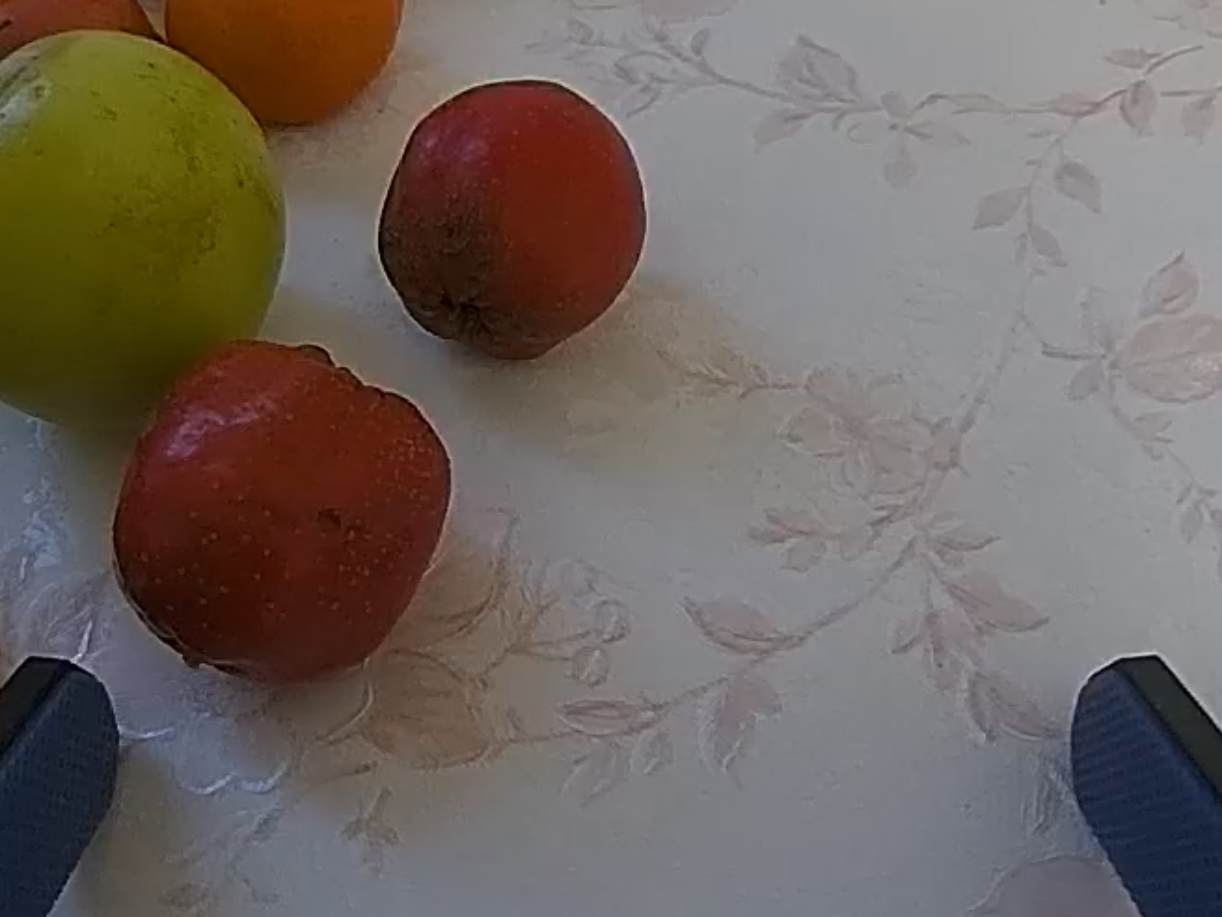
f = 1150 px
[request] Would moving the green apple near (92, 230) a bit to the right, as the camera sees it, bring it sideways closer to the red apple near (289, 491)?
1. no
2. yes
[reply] 2
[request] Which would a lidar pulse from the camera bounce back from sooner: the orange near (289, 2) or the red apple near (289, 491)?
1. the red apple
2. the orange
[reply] 1
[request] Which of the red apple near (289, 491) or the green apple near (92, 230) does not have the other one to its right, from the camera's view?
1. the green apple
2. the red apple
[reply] 2
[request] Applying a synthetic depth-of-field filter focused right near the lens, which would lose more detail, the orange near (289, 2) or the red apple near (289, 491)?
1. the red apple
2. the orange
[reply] 2
